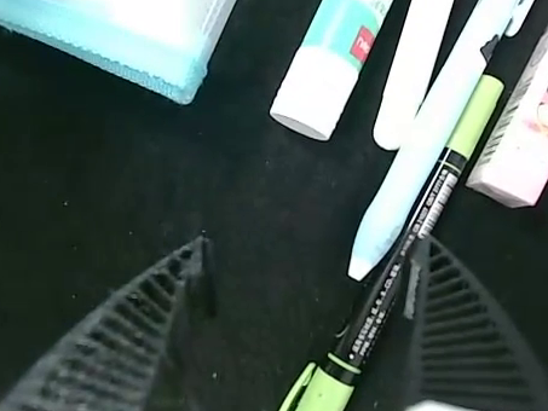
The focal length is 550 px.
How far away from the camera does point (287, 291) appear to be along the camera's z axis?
0.18 meters

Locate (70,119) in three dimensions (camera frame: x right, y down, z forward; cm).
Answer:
(-7.0, -3.0, 18.5)

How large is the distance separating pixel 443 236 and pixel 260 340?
6.6cm

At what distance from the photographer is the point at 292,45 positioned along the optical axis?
17.9 centimetres

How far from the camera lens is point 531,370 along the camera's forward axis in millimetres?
92

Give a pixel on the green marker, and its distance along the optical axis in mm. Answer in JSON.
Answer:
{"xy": [430, 194], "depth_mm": 164}

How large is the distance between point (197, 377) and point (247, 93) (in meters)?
0.09

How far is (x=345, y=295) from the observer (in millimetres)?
173

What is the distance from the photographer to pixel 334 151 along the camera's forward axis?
0.575ft

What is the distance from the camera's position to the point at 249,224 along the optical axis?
6.99 inches

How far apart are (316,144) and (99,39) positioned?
74 millimetres

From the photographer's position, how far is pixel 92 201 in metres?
0.18

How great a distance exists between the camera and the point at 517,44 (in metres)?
0.17

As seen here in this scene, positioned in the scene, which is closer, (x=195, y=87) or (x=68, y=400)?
(x=68, y=400)

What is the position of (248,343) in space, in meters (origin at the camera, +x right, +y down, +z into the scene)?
(-0.008, 0.044, 0.176)

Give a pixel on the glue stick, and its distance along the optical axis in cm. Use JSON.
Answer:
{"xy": [357, 7], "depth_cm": 15.9}

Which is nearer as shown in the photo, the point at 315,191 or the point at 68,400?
the point at 68,400

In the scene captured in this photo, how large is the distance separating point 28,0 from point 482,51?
137mm
